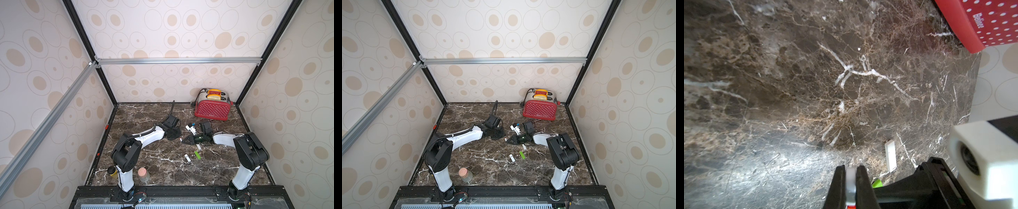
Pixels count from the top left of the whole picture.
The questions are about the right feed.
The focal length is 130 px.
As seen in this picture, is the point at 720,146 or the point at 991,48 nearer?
the point at 720,146

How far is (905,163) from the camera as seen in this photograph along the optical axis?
27.6 cm

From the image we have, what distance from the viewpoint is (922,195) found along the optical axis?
0.381 feet

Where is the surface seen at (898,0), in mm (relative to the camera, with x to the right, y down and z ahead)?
(74, -152, 193)

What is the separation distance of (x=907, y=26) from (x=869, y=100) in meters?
0.14

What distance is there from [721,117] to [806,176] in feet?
0.35

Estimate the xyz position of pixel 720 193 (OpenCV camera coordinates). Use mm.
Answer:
(-120, 76, 115)

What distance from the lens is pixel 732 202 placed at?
12.1 centimetres

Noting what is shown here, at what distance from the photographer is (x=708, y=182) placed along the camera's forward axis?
0.11m

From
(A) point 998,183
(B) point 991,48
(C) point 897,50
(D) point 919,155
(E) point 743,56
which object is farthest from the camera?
(B) point 991,48

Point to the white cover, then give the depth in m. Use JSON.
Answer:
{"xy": [850, 178], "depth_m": 0.082}

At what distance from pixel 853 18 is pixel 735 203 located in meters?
0.23

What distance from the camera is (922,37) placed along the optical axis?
0.787 feet

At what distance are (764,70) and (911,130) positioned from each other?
0.27 meters

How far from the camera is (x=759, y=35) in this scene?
0.11 meters

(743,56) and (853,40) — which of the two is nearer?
(743,56)

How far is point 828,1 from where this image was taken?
139mm

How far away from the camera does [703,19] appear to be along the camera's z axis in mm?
93
